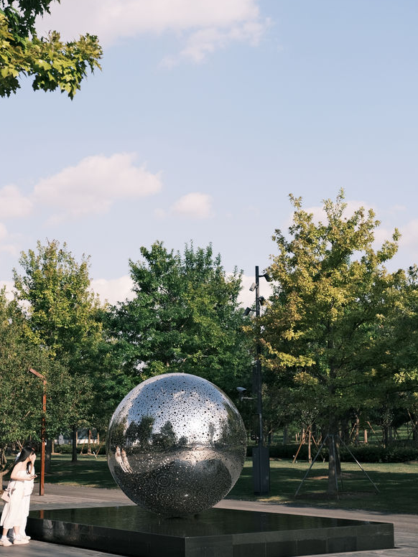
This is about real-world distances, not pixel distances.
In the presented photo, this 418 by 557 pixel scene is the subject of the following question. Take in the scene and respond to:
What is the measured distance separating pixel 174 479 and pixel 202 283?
157 feet

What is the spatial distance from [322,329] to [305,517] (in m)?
14.9

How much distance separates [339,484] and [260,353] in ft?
23.4

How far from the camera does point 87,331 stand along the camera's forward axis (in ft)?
163

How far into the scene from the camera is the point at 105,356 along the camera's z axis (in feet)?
134

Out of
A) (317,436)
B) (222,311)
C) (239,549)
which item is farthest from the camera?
(317,436)

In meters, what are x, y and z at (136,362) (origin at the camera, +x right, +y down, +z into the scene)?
(-3.79, 4.39, 39.38)

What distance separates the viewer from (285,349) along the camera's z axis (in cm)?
3001

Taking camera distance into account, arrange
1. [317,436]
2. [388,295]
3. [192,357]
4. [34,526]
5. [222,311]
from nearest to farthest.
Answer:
[34,526] → [388,295] → [192,357] → [222,311] → [317,436]

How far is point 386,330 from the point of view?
130ft

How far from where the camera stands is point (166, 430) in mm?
12949

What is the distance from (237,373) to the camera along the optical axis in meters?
40.7

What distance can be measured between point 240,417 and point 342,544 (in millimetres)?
2989

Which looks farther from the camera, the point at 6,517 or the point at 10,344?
the point at 10,344

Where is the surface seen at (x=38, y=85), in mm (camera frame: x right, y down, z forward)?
(-2494, -2819, 10907)

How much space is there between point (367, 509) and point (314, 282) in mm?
8823

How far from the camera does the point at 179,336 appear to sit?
38.8m

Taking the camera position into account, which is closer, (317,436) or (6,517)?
(6,517)

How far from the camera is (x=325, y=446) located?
52.8 metres

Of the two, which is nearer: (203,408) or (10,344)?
(203,408)

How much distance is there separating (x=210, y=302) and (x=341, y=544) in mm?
33986

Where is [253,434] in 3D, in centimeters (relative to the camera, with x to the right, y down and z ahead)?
(391, 1363, 6568)

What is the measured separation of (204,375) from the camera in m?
39.4
